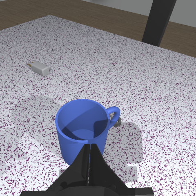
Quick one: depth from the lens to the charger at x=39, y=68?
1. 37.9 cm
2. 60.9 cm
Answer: 1
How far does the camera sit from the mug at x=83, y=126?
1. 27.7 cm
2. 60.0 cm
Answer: 1
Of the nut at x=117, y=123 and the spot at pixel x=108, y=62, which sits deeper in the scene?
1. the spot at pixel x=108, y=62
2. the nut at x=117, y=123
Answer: 1
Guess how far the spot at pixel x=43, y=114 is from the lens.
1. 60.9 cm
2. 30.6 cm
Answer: 2
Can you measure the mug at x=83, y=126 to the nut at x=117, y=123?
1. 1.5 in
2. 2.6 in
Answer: 2
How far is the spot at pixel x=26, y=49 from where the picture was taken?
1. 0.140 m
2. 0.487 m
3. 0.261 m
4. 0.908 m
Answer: 2
